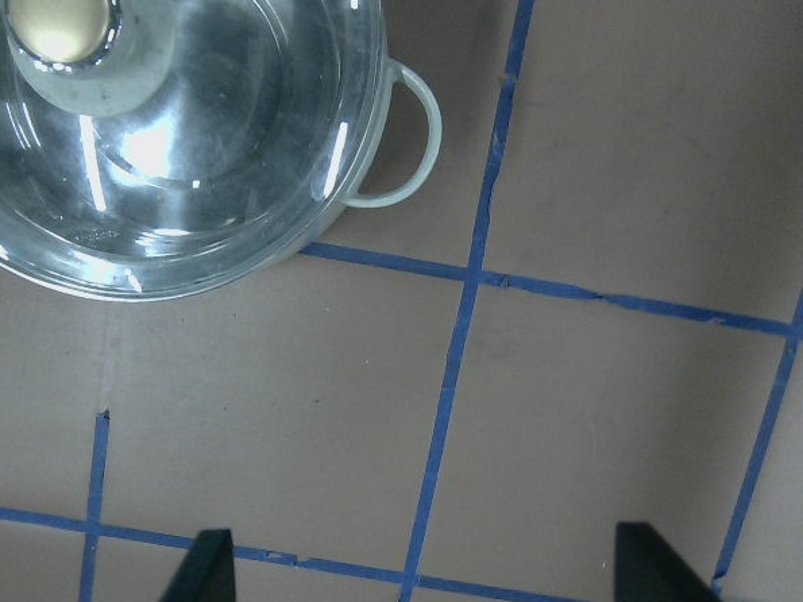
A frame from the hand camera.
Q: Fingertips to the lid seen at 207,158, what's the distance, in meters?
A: 0.295
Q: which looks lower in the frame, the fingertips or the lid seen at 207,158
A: the fingertips
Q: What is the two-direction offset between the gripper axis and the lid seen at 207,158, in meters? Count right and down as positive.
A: [-0.116, -0.132]
